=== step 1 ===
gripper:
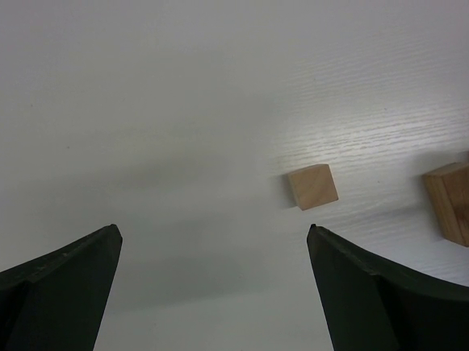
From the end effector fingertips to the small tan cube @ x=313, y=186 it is 12.2 centimetres.
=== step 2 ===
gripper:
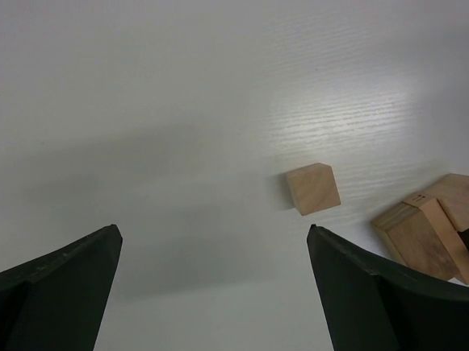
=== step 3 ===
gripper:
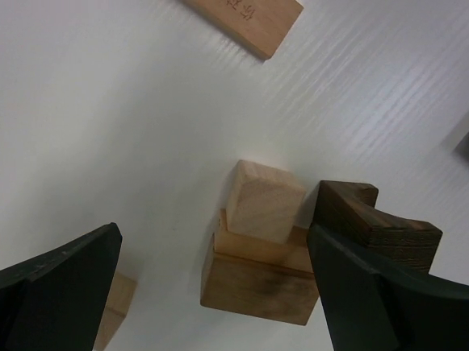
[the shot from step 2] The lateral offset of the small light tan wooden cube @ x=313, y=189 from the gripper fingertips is 6.9 centimetres right.
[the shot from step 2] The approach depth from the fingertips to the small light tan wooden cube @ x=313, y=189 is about 6.5 centimetres.
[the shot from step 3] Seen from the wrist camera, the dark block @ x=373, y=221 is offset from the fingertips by 6.4 centimetres right.
